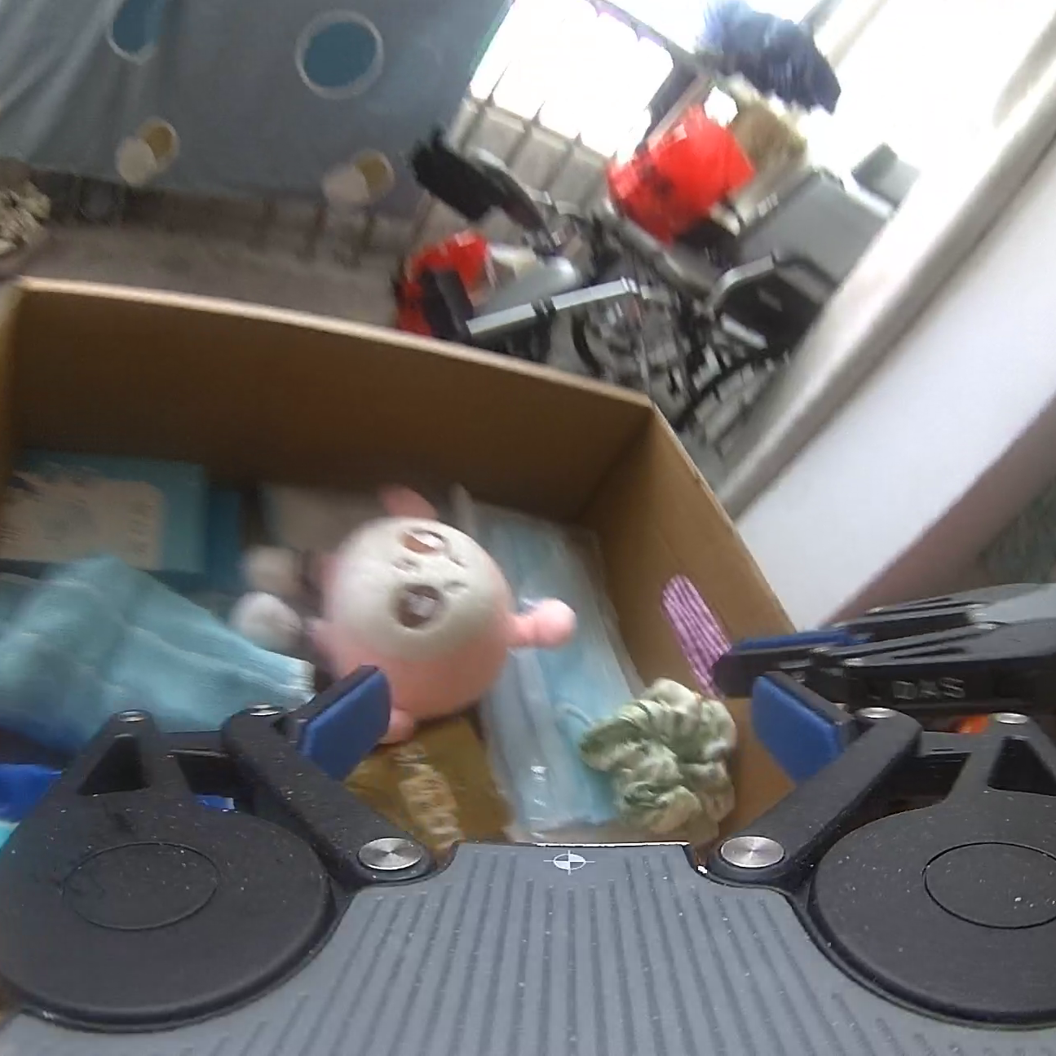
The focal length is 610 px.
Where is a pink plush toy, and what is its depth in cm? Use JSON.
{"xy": [417, 601], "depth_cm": 23.7}
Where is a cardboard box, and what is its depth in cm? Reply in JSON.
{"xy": [241, 391], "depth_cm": 25.7}
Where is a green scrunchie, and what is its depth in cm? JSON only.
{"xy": [667, 744], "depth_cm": 28.8}
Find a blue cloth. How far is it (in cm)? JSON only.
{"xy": [91, 642], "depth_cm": 16.9}
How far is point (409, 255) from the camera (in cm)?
155.5
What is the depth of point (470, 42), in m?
1.10
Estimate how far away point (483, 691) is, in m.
0.26
